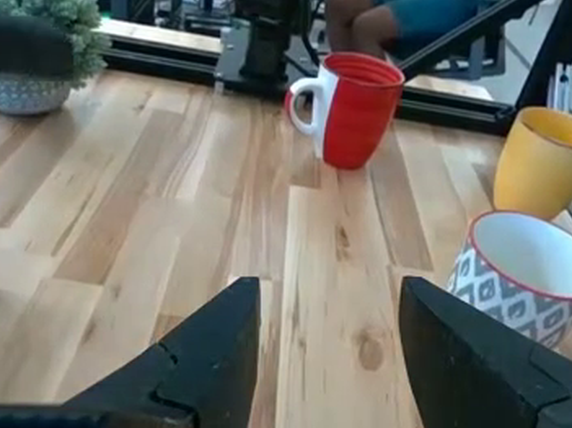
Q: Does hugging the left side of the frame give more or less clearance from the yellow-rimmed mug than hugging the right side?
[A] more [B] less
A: [A] more
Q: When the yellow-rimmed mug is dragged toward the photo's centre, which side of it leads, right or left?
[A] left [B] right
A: [A] left
